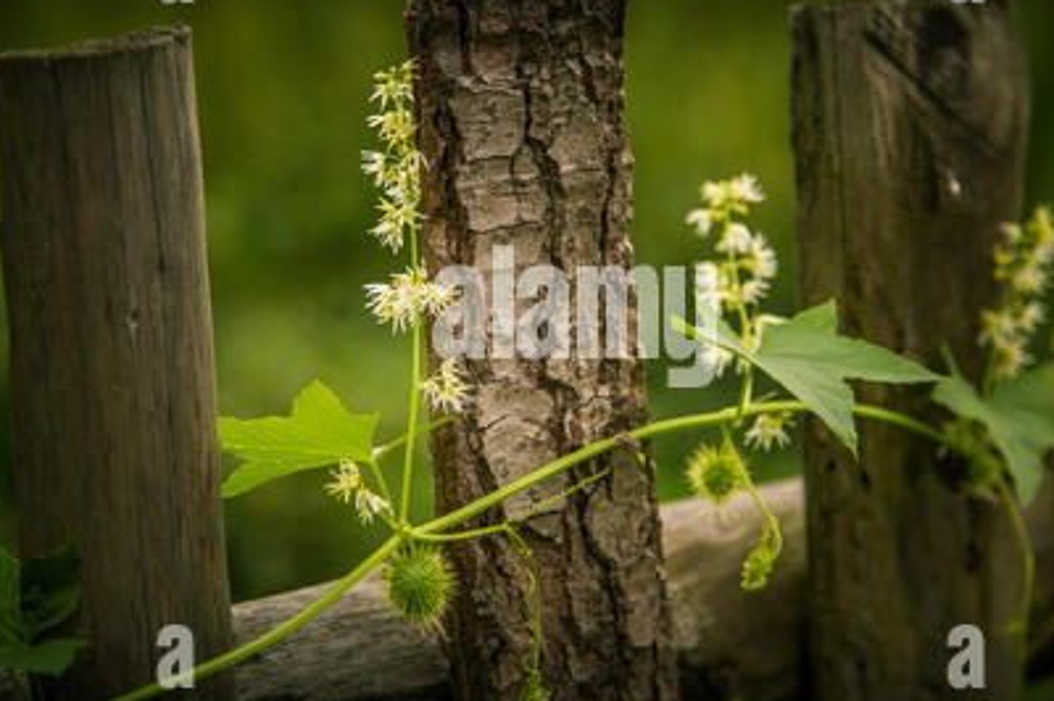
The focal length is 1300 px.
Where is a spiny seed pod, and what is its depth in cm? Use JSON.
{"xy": [420, 583], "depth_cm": 44.4}
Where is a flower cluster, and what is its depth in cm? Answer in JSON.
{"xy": [393, 156], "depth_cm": 45.6}
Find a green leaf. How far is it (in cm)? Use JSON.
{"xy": [815, 362], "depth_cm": 47.0}
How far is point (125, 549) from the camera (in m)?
0.425
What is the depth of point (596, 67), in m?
0.462
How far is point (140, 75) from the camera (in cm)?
40.8
